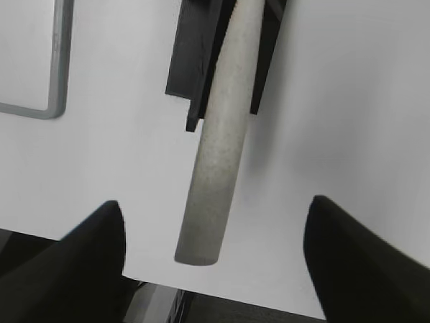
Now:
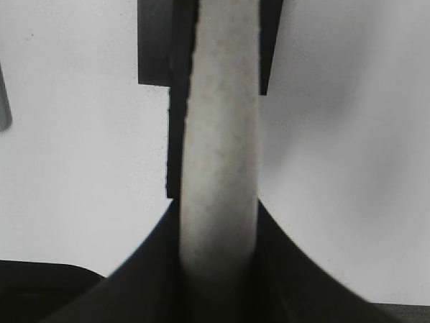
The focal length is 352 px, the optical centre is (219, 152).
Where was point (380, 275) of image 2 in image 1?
hidden
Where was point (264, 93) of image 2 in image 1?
[255, 113]
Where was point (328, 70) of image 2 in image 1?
[303, 100]
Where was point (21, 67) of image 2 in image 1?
[84, 71]
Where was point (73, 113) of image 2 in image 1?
[113, 110]
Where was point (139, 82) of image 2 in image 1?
[166, 92]
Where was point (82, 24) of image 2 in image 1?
[134, 46]
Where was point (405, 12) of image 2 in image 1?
[357, 65]
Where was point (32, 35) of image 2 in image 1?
[98, 49]
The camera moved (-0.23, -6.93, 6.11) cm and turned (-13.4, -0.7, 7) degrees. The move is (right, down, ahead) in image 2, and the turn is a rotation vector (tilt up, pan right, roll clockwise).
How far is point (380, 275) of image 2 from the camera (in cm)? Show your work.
In image 1: hidden, so can't triangulate
Depth ≈ 30.9 cm
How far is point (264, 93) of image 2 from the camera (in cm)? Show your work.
In image 1: (255, 113)
Lens distortion: small
Corrected for the turn = (255, 113) rotated by (13.4, 0.7, -7) degrees = (251, 21)
Parallax in y = 21 − 93 = -72 px
Pixels from centre = 21 − 152 = -131 px
Depth = (focal length × move down − pixels from centre × move ahead) / parallax = (352 × (-6.93) − (-131) × 6.11) / (-72) = (-2439.36 − (-800.41)) / (-72) = -1638.95 / (-72) = 22.8 cm
